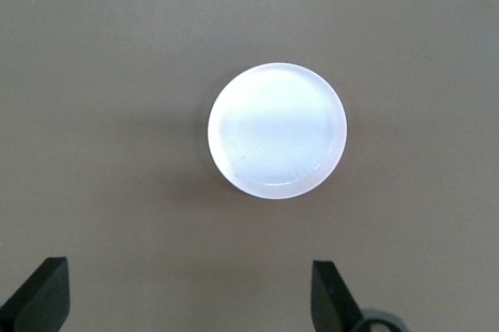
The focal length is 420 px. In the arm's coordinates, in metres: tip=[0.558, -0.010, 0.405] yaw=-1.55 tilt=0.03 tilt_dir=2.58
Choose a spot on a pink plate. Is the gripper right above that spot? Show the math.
Pink plate: pixel (277, 131)
Going straight down, the gripper lands at: (214, 123)
Gap right in the image ≈ 0.086 m
Gap up in the image ≈ -0.013 m
Image right, in the arm's axes = (cos(yaw), sin(yaw)) = (cos(-1.55), sin(-1.55)) = (0.021, -1.000)
Image up, in the arm's axes = (-sin(yaw), cos(yaw)) = (1.000, 0.021)
Move = gap right × image right + gap up × image up = 0.086 × (0.021, -1.000) + (-0.013) × (1.000, 0.021) = (-0.011, -0.086) m
Goal = tip + move = (0.558, -0.010) + (-0.011, -0.086) = (0.547, -0.096) m
Length of the move = √((-0.011)² + (-0.086)²) = 0.087 m
Lined up (within 0.02 m)? 0.087 ≥ 0.02, so no
